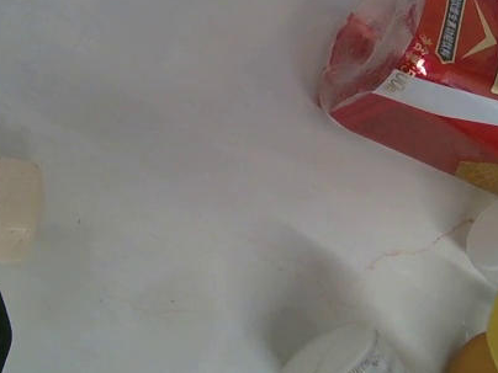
<question>For someone looking through this camera's viewfinder, is the cream cap at (6, 211) on their left or right?
A) left
B) right</question>
<answer>A) left</answer>
<question>When the gripper slides sideways to push the cream cap at (6, 211), which side of the gripper trails, right or left, from the camera's view?
A) left
B) right</question>
<answer>B) right</answer>
